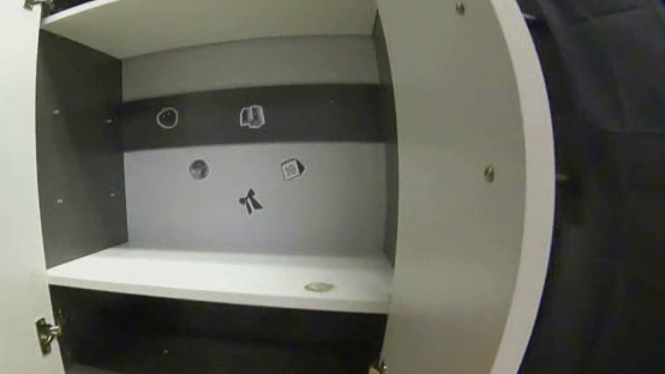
Of the spot at <4, 223> and the spot at <88, 194>, the one sitting further away is the spot at <88, 194>.
Of the spot at <135, 307> and the spot at <214, 266>, the more remote from the camera is the spot at <135, 307>.
Of the spot at <485, 152> and the spot at <361, 372>, the one nearer the lens is the spot at <485, 152>.
From the viewpoint of this photo, the cabinet located at <246, 178> is 64 cm away.
The spot at <108, 302> lies at roughly 58 cm from the camera.
